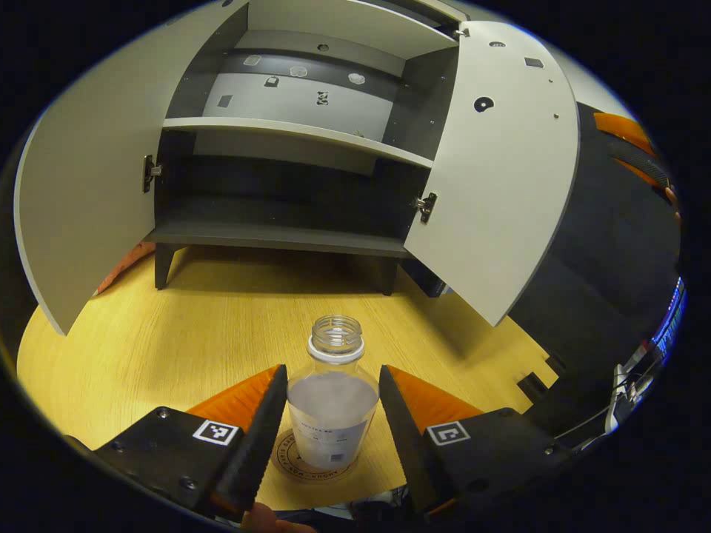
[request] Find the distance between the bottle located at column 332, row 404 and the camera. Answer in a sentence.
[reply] The bottle located at column 332, row 404 sits about 4.4 inches away.
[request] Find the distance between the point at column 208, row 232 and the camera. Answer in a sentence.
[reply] The point at column 208, row 232 sits about 11.1 inches away.
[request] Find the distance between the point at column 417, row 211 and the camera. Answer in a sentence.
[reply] The point at column 417, row 211 sits about 15.6 inches away.
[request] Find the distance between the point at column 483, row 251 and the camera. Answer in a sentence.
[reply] The point at column 483, row 251 sits about 11.1 inches away.
